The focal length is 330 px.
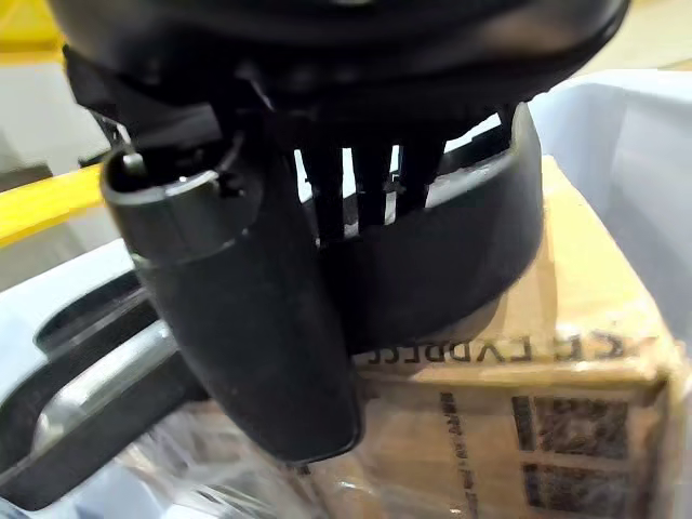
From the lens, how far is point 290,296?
0.07 meters

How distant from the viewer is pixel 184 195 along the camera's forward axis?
5.7 centimetres

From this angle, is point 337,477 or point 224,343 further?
point 337,477

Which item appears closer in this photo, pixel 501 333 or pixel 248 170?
pixel 248 170

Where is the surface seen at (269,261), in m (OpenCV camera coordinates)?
(-0.015, -0.001, 0.065)

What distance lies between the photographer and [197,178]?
57mm

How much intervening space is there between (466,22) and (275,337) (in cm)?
6.4

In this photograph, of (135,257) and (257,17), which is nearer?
(257,17)

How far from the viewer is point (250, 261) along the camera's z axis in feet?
0.21

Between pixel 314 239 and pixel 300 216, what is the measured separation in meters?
0.01

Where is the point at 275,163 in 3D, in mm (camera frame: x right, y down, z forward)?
(-13, -20, 62)

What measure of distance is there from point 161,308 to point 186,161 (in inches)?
1.23

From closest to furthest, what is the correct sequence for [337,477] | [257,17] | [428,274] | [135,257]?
[257,17], [135,257], [428,274], [337,477]

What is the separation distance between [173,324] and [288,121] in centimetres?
4.8

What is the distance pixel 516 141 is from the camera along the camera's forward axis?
0.09 m

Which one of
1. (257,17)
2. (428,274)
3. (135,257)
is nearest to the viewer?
(257,17)

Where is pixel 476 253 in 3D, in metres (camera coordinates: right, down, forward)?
(0.037, -0.004, 0.092)

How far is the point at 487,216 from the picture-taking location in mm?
84

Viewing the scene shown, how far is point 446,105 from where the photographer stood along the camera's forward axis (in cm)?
5.8

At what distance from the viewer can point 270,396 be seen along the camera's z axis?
0.254 feet

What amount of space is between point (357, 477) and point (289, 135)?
12.1cm

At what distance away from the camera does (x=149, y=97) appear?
0.177 feet
